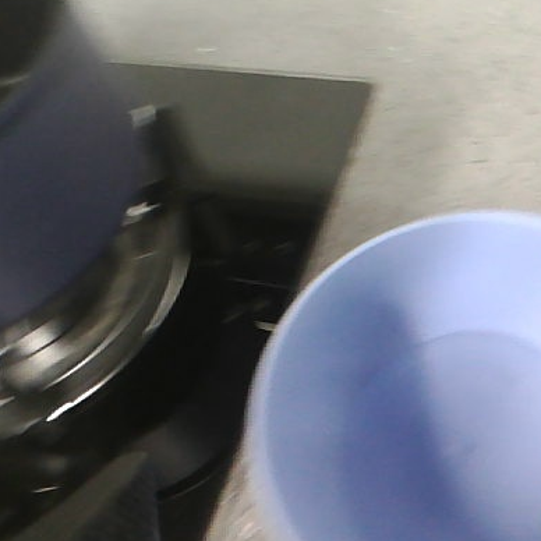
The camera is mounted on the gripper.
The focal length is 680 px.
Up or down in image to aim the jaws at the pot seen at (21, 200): up
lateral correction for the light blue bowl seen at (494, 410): right
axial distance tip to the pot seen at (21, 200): 13.9 centimetres
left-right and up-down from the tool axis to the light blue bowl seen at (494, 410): 5.7 centimetres right and 6.8 centimetres down
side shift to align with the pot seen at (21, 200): 11.5 centimetres left
